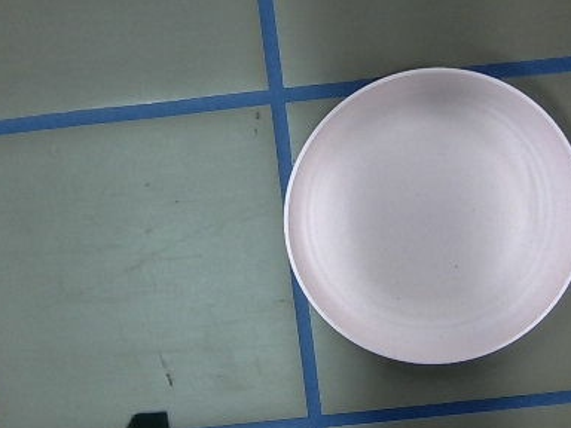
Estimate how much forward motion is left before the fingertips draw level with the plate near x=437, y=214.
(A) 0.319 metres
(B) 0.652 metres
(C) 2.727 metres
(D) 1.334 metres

A

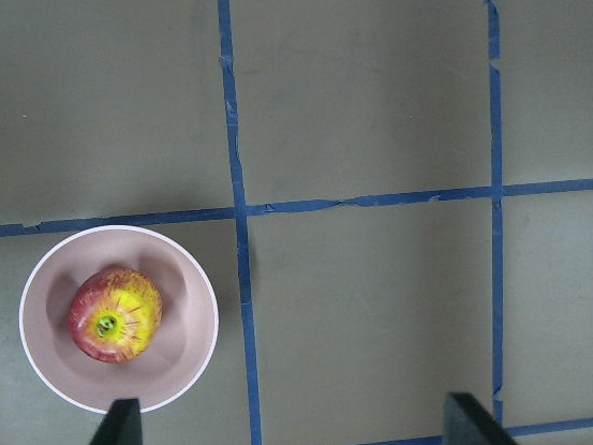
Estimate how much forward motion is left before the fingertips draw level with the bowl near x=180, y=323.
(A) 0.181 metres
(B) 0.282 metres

B

